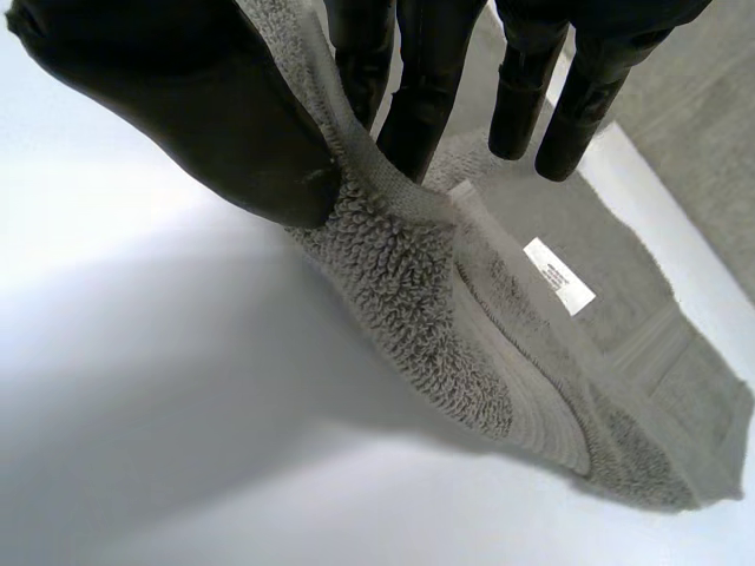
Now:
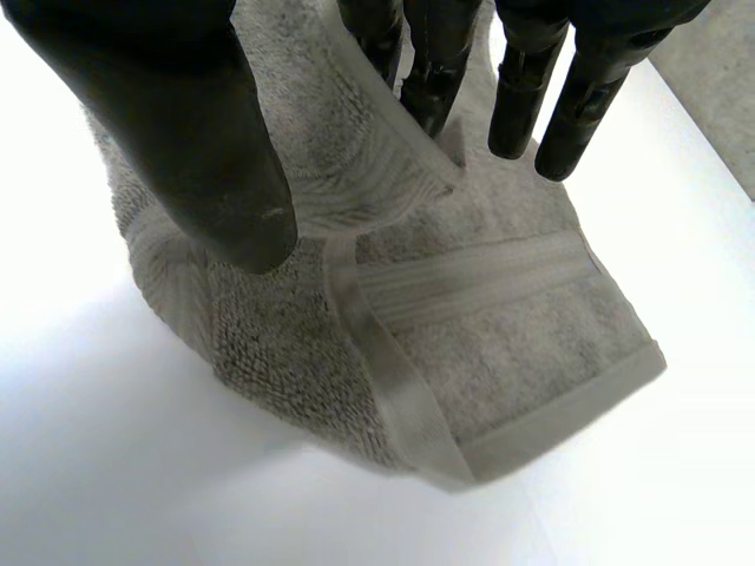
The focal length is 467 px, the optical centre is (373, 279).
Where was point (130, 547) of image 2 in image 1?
out of view
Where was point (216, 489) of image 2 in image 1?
out of view
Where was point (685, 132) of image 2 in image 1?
[685, 230]
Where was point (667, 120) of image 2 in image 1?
[668, 219]
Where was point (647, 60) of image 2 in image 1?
[643, 160]
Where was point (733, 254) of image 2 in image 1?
[745, 354]
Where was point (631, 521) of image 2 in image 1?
out of view
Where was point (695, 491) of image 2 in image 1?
out of view
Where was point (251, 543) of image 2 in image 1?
out of view
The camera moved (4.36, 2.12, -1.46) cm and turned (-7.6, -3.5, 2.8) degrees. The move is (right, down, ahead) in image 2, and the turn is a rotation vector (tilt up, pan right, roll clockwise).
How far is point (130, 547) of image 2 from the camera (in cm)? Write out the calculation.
Match in image 1: out of view, so can't triangulate
Depth ≈ 13.8 cm
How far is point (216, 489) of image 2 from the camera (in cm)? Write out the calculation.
Match in image 1: out of view, so can't triangulate
Depth ≈ 15.5 cm
